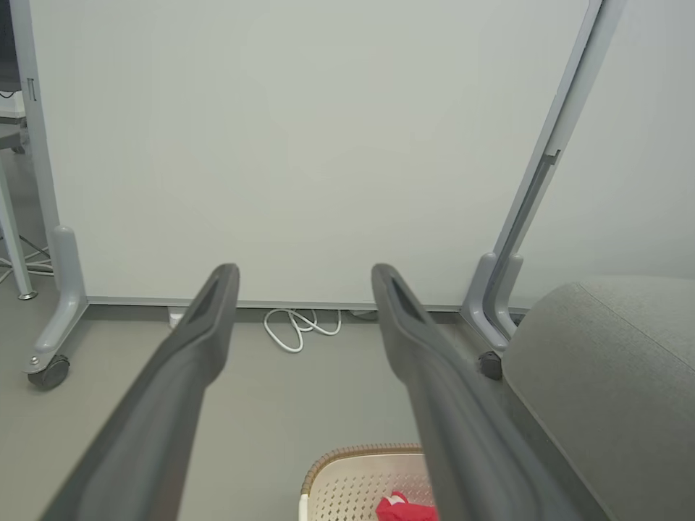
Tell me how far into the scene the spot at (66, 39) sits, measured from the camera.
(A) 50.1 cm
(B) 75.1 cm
A

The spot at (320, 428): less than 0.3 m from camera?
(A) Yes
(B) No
B

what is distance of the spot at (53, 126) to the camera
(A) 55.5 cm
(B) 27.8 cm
A

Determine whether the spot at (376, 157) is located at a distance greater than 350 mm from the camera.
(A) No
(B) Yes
B

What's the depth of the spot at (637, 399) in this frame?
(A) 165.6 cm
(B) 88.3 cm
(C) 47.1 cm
C

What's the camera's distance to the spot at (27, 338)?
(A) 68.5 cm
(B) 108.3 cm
A

